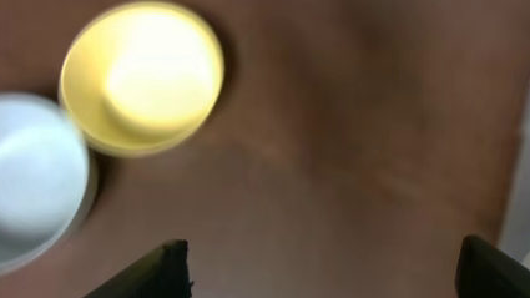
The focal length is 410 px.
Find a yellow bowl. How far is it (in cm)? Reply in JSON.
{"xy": [141, 77], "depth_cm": 35.0}
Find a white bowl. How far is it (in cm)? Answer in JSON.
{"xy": [3, 170], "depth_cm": 31.8}
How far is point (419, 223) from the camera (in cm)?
33.7
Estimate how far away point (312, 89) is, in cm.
36.2
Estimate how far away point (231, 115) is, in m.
0.349
